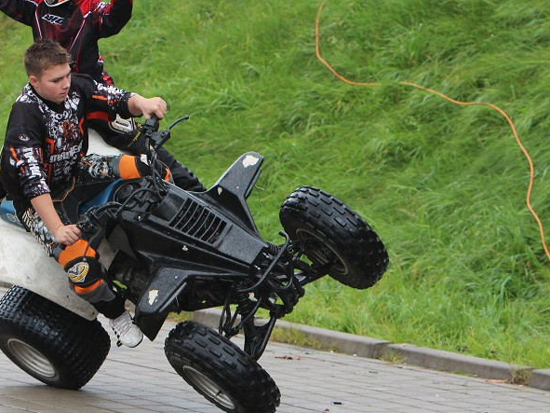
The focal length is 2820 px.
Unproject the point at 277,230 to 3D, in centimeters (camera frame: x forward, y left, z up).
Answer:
(2233, -2, -19)

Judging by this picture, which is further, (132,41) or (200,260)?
(132,41)

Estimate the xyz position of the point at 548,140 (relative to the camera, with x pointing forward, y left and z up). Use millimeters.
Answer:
(22308, -2167, 523)

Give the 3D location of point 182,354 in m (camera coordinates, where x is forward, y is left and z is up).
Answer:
(13.36, 0.44, -0.70)

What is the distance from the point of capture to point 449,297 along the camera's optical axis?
63.7ft

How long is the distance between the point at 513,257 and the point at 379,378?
11.7ft

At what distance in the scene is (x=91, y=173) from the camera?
46.8 feet

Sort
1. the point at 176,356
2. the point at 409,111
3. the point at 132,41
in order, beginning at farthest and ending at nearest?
1. the point at 132,41
2. the point at 409,111
3. the point at 176,356

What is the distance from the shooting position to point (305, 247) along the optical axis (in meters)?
14.2

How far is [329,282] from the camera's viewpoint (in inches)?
827

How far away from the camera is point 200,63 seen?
94.3 feet

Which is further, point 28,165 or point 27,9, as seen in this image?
point 27,9

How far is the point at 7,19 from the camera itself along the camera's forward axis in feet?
113

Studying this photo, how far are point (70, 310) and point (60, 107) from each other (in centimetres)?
126

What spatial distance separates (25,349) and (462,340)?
12.7 feet

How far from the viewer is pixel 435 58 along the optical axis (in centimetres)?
2544

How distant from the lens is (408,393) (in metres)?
15.9

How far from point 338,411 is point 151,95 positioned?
13.3m

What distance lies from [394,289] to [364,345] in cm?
204

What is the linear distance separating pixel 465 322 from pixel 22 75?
1393cm

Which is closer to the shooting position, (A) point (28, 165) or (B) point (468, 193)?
(A) point (28, 165)

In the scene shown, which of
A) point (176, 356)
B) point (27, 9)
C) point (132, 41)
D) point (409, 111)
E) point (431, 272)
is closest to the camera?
point (176, 356)

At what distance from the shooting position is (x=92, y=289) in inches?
535
